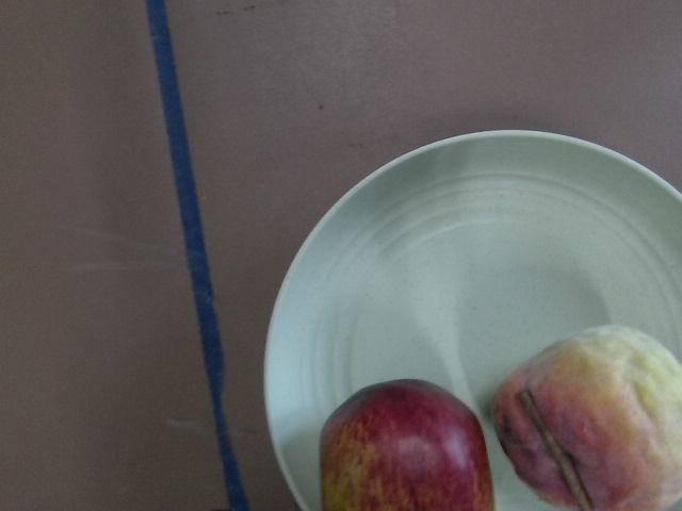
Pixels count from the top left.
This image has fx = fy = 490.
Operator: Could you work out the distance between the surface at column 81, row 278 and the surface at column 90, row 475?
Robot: 4.0 inches
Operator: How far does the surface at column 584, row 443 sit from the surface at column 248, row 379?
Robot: 6.2 inches
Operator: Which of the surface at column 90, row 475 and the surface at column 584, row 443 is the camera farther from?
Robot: the surface at column 90, row 475
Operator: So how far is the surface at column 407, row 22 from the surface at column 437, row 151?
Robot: 3.1 inches
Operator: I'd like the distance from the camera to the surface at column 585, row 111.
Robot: 10.0 inches
